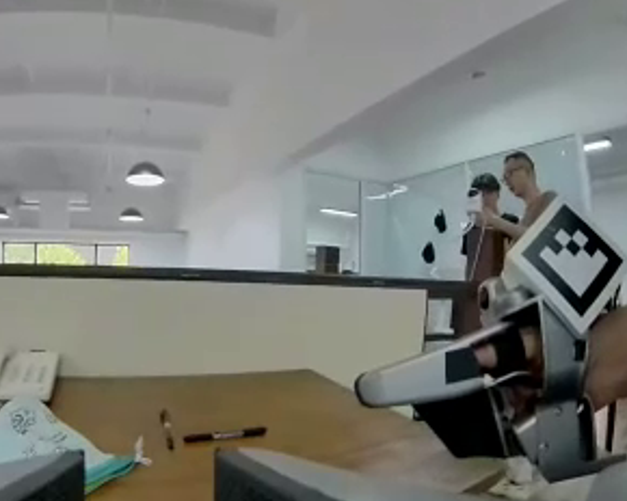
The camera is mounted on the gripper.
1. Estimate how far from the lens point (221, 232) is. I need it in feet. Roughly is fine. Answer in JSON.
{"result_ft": 16}
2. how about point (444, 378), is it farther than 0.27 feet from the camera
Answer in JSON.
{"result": true}
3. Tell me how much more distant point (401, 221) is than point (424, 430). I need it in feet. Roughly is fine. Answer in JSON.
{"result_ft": 14}
